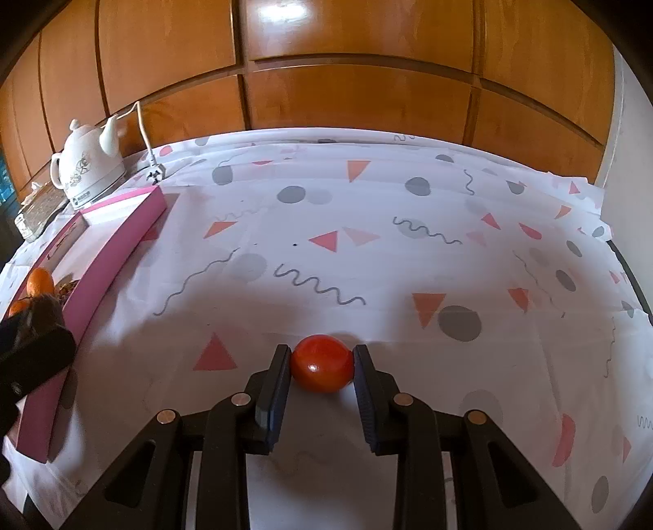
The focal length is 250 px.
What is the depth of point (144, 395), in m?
0.108
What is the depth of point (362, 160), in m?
0.247
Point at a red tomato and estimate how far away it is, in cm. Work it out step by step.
Position in the image: (322, 363)
Endpoints: (322, 334), (322, 393)
Span in pixels = 393 - 334 = 59 px
Real span ≈ 2.8 cm
Distance from the camera = focal length * real span / span in pixels = 250 * 2.8 / 59 = 11.9 cm
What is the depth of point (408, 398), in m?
0.077
